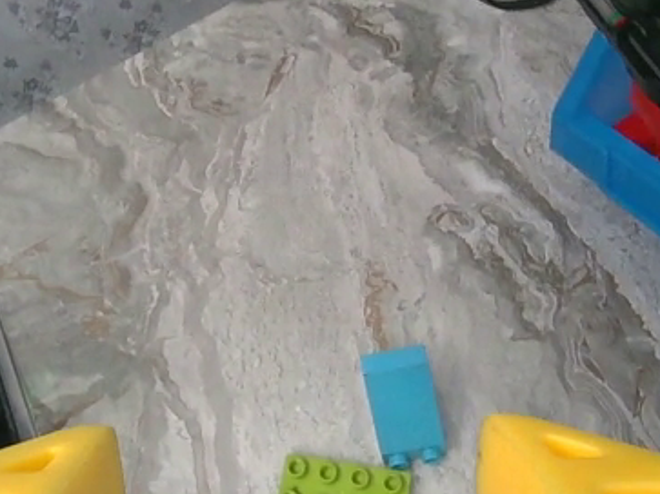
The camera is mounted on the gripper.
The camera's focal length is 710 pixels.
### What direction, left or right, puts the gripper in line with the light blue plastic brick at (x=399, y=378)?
Right.

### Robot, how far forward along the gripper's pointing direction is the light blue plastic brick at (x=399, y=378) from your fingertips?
19.7 centimeters.

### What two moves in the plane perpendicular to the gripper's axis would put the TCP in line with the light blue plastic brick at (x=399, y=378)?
Right 5.2 centimeters, down 15.6 centimeters.

